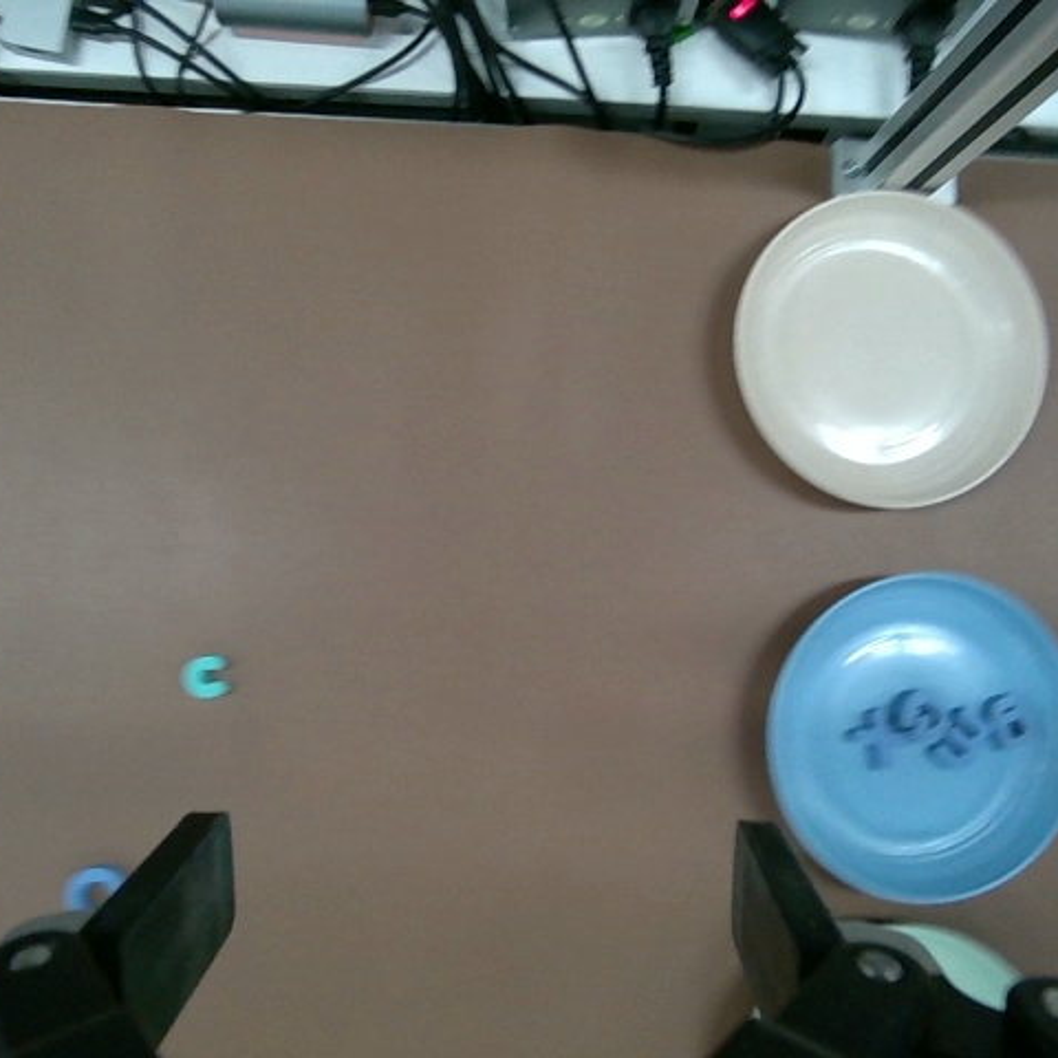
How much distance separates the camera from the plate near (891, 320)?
54.9 centimeters.
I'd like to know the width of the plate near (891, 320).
20.2 centimeters.
